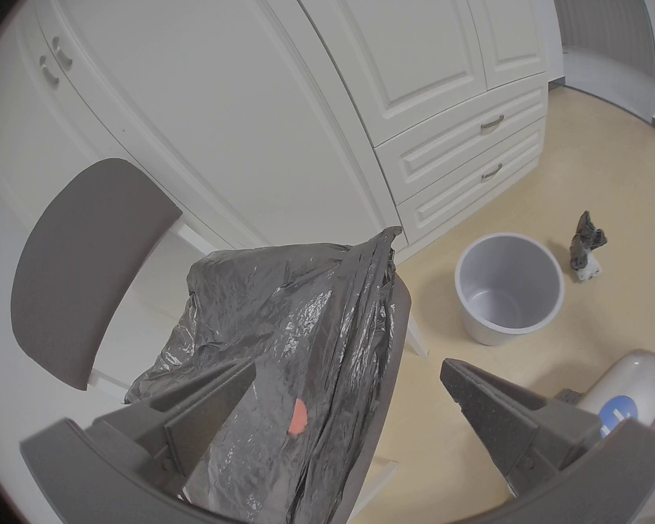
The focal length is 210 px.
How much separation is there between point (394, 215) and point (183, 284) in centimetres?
61.7

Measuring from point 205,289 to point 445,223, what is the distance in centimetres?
73.6

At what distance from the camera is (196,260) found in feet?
1.522

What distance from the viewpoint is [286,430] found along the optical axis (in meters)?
0.153

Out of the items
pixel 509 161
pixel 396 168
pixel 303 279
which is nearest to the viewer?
pixel 303 279

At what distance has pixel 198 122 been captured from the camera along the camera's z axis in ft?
0.949

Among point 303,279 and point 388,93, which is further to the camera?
point 388,93

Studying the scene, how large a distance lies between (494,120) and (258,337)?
2.589 ft

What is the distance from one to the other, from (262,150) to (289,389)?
39.0 cm

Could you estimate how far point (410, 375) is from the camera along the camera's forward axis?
20.08 inches

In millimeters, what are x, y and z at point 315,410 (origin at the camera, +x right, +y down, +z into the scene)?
(-12, 124, 150)

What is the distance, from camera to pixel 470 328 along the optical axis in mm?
433

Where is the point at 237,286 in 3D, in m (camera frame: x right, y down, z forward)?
(-0.130, 0.036, 0.284)

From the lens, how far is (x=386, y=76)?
31.3 cm

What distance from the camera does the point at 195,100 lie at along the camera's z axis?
0.860ft

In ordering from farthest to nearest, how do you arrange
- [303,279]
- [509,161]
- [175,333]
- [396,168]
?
1. [509,161]
2. [396,168]
3. [175,333]
4. [303,279]

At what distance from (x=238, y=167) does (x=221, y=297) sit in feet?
0.812

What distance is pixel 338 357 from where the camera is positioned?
162 millimetres

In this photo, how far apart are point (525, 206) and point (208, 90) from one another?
3.343 feet

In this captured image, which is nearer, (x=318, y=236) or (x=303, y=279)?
(x=303, y=279)

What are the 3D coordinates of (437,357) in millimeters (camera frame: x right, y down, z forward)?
(307, 272, 501)

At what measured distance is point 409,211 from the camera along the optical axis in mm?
569

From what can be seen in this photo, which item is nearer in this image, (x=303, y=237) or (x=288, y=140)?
(x=288, y=140)
